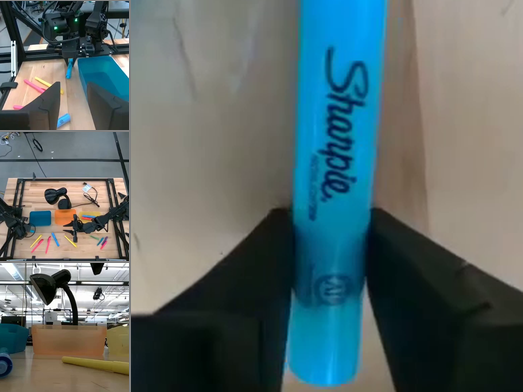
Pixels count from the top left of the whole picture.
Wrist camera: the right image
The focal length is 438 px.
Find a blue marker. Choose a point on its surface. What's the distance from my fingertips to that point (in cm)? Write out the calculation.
Where the fingertips would meet: pixel (330, 233), depth ≈ 11.0 cm
Blue marker: pixel (340, 140), depth ≈ 8.7 cm
Ahead = object depth − fingertip depth = 8.7 − 11.0 = -2.3 cm
Right of the fingertips ≈ 0.0 cm
Down from the fingertips ≈ -2.2 cm
Distance = √(ahead² + right² + down²) = √((-2.3)² + 0.0² + (-2.2)²) = 3.2 cm
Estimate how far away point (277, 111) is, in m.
0.096
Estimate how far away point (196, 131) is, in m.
0.096
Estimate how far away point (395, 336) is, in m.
0.082
